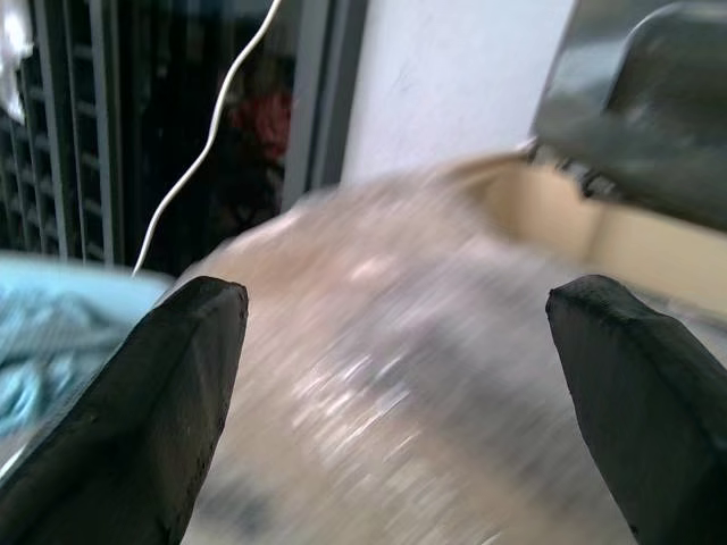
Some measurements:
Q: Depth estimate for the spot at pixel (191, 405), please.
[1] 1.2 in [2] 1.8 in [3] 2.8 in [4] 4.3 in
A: 3
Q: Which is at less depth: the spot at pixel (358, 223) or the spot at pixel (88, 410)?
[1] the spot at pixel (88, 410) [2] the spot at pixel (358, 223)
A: 1
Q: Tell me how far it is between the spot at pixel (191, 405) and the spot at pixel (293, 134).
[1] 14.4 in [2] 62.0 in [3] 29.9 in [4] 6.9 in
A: 3
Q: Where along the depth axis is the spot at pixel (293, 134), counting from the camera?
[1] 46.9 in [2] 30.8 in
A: 2
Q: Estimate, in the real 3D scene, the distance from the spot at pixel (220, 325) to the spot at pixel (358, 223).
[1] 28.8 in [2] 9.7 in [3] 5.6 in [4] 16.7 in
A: 3
